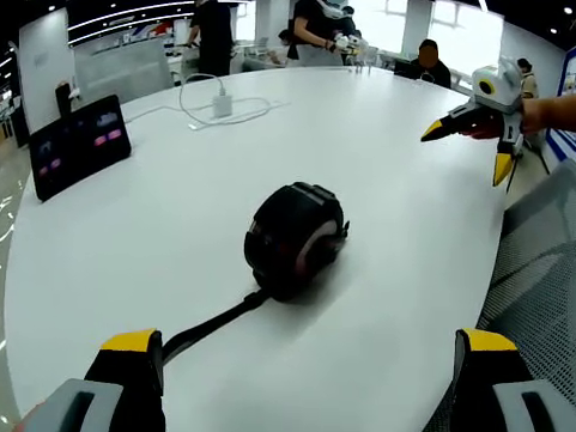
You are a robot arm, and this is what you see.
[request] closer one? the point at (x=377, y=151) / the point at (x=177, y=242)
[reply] the point at (x=177, y=242)
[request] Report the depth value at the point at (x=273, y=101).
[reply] approx. 69.5 cm
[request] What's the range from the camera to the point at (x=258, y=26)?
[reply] approx. 498.2 cm
